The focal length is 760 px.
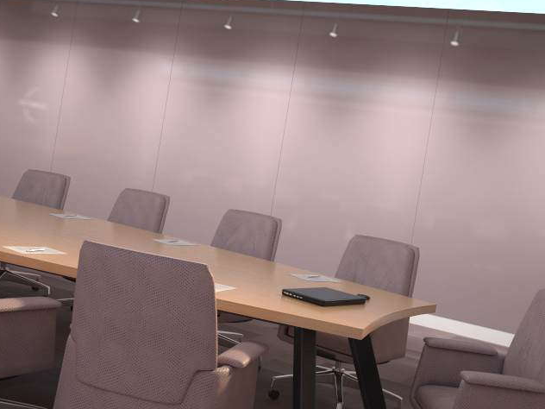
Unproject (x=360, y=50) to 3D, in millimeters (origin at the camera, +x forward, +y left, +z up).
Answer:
(7648, -893, 1555)

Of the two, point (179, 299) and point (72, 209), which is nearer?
point (179, 299)

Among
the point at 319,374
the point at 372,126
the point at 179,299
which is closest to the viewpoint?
the point at 179,299

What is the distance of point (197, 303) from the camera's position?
247 centimetres

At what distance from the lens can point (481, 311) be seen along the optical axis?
7.03 metres

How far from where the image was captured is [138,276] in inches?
97.0

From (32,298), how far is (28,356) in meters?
0.23

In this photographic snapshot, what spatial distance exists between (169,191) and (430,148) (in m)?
3.05

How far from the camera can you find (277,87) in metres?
8.08

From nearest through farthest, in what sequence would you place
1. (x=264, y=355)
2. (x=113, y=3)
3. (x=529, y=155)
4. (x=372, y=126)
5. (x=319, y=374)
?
(x=319, y=374)
(x=264, y=355)
(x=529, y=155)
(x=372, y=126)
(x=113, y=3)

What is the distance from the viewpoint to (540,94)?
6829 millimetres

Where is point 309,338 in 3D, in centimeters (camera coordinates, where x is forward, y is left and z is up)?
(311, -15, -54)

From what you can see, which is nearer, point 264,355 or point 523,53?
point 264,355

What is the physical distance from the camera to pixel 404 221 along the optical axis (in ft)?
24.3

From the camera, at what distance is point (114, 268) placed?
8.17 ft

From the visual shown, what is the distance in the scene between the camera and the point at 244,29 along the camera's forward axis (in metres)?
8.29

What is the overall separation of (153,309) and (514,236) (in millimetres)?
5132

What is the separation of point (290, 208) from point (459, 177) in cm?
180

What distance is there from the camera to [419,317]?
7.31 m

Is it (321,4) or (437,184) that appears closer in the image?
(437,184)

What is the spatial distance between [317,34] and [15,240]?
4.95 m

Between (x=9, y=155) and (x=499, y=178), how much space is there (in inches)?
243

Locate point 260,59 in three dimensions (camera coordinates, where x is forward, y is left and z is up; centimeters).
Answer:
(818, 12, 155)
